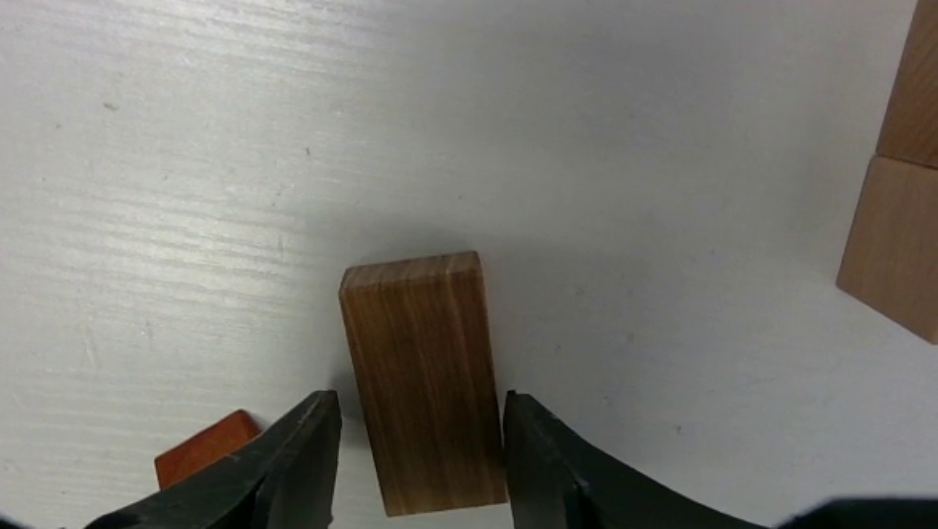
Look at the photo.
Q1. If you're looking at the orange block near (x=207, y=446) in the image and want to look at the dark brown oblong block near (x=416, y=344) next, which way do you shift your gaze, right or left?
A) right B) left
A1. A

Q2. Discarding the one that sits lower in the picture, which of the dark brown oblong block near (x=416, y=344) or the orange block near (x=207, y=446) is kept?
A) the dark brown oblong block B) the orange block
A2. A

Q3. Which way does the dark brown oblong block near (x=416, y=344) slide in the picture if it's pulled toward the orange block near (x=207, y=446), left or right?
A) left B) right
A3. A

